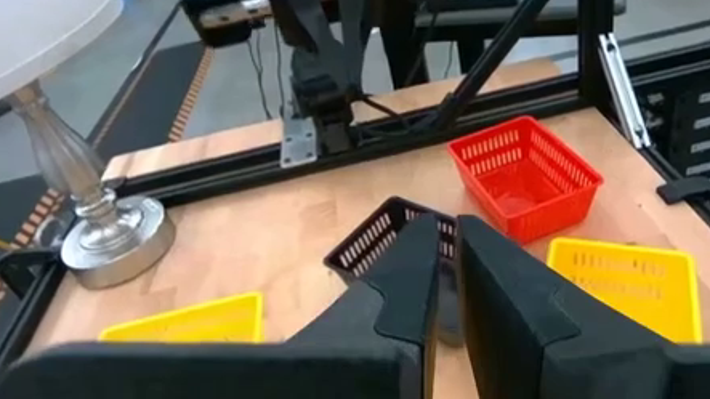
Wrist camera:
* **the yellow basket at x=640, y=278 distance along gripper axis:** 0.281 m
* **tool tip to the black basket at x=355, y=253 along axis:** 0.358 m
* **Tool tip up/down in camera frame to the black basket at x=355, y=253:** down
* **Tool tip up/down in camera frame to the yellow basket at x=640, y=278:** down
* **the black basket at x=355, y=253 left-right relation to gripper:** left
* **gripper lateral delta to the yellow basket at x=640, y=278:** 0.195 m right
